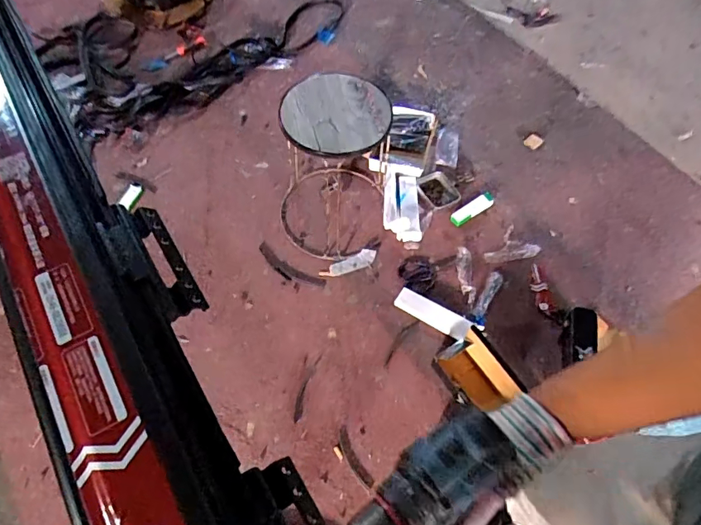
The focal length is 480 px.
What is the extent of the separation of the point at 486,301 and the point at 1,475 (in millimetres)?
1298

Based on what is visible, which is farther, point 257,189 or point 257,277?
point 257,189

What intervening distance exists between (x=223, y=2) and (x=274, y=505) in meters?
2.730

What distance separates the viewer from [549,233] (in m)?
1.672

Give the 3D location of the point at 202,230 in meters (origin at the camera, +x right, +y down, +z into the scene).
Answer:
(-0.543, -0.117, 1.775)

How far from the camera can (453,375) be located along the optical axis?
136.4cm

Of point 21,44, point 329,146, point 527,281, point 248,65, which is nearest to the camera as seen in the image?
point 21,44

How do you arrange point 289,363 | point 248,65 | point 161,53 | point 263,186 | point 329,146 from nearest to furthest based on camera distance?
point 329,146 → point 289,363 → point 263,186 → point 248,65 → point 161,53

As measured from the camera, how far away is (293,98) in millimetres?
1251

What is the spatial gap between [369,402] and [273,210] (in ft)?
2.394

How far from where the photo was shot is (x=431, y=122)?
1.920m

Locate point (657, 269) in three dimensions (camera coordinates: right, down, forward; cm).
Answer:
(100.7, 2.3, 158.2)

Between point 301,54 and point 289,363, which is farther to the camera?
point 301,54

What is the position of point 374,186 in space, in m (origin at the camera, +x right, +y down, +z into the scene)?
(0.087, -0.279, 1.777)

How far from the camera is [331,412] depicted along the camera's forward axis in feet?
4.308

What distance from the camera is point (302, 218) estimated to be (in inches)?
64.62

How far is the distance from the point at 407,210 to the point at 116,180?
110.2 centimetres

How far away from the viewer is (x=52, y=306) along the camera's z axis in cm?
37.4

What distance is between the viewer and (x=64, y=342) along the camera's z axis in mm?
360

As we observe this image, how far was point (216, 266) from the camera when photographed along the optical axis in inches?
61.28

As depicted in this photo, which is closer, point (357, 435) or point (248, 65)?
point (357, 435)

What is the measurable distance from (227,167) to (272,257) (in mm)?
492

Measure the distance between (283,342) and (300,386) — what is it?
0.483ft
